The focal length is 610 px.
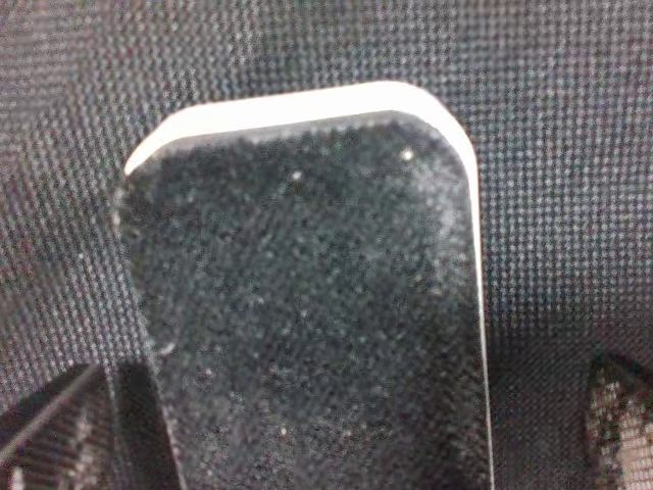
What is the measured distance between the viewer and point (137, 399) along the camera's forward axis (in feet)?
0.443

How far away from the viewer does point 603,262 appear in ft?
0.416

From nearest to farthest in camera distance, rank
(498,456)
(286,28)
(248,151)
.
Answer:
(248,151)
(286,28)
(498,456)

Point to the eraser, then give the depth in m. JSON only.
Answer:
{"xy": [307, 296], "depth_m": 0.096}

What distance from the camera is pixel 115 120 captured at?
0.386 ft

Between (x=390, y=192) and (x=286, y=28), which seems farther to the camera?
(x=286, y=28)

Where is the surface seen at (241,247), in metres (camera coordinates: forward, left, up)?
(0.094, 0.013, 0.000)

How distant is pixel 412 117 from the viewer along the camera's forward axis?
91mm

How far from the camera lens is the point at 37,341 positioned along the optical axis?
131 mm

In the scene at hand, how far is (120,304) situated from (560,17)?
102 mm

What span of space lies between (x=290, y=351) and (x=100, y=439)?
0.039 meters

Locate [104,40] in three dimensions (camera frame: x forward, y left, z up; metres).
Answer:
(0.113, 0.040, 0.038)

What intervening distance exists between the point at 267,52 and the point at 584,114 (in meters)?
0.061

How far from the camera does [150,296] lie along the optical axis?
0.096 metres

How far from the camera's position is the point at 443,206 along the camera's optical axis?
0.301 feet

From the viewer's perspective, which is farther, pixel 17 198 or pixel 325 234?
pixel 17 198

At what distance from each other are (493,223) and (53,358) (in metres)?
0.097

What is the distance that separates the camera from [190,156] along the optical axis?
9.1 cm
